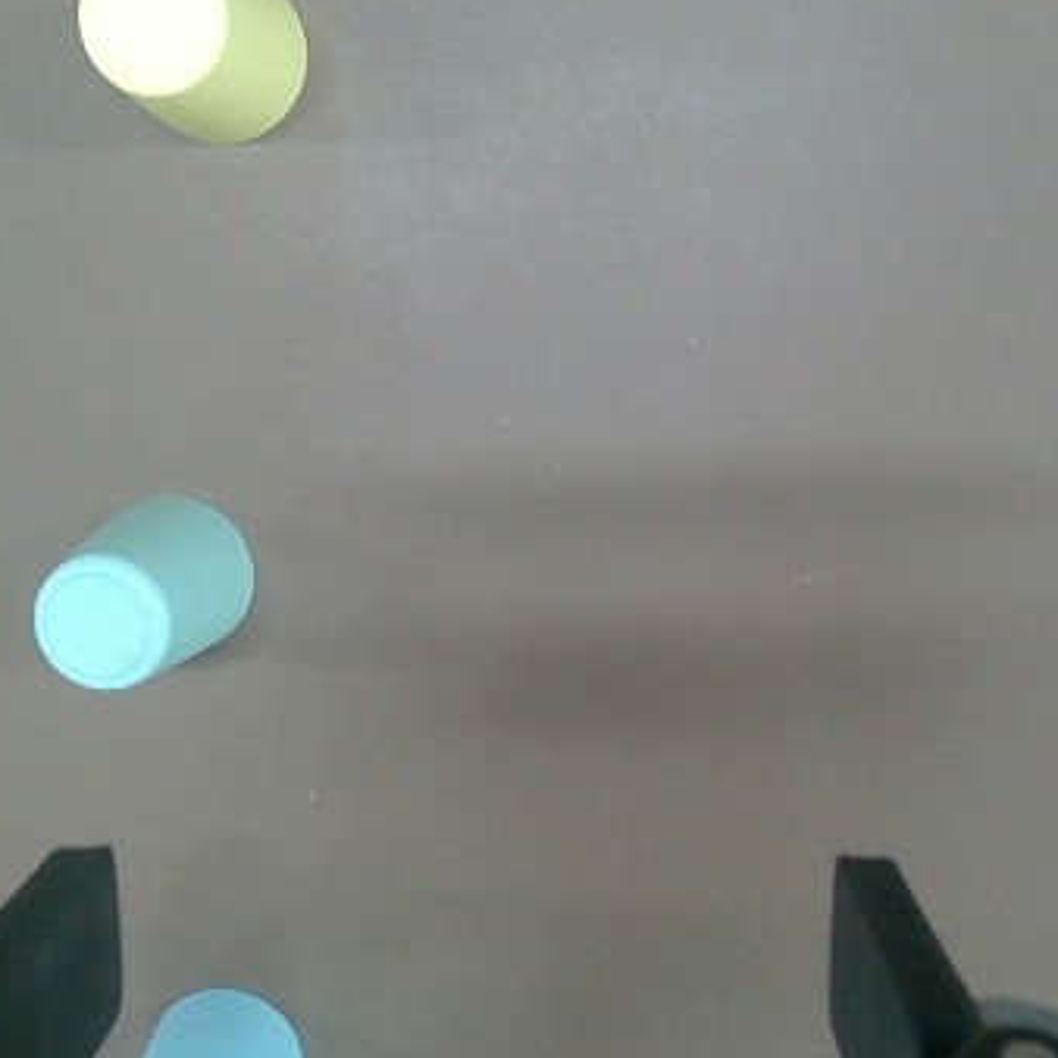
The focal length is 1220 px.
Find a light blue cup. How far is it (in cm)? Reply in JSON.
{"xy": [161, 580], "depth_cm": 48.5}
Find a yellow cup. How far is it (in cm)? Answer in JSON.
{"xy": [189, 32], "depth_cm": 44.5}
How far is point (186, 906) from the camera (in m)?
0.588
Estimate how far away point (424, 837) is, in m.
0.577
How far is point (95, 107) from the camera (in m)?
0.536
